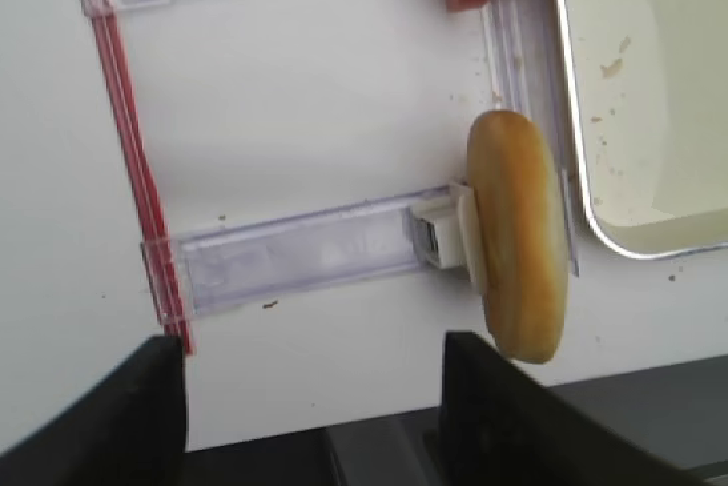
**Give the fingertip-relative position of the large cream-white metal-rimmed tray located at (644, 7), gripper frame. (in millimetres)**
144 mm right / 56 mm up / 193 mm forward.

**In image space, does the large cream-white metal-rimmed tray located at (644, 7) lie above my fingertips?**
Yes.

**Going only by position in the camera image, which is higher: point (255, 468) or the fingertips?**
The fingertips.

